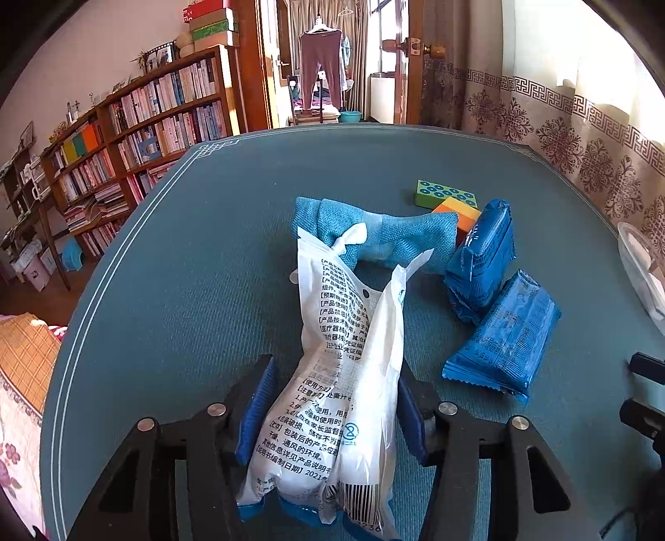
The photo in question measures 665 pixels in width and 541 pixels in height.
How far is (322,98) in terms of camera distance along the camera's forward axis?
2262 mm

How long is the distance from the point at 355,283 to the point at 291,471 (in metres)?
0.08

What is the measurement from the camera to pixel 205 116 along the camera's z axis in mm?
937

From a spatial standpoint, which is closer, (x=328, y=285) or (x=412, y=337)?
(x=328, y=285)

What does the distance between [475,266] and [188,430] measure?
0.480 ft

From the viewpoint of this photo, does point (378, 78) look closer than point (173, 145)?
No

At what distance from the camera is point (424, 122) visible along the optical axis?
2.667ft

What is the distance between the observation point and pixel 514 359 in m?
0.10

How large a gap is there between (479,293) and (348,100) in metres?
4.39

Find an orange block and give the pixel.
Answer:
[457,208]

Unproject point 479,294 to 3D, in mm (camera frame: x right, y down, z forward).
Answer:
(83, 1, 130)

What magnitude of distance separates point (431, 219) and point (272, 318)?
4.39 inches

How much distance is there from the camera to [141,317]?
0.15m

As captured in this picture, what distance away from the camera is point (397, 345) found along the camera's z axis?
0.10 meters

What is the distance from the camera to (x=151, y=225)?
0.23 meters

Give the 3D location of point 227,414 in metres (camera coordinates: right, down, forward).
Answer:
(-0.034, 0.039, 0.070)

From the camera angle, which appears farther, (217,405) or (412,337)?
(412,337)

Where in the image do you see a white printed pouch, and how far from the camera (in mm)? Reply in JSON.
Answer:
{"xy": [345, 375], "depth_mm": 85}

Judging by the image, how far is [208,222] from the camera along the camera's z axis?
21.9 centimetres
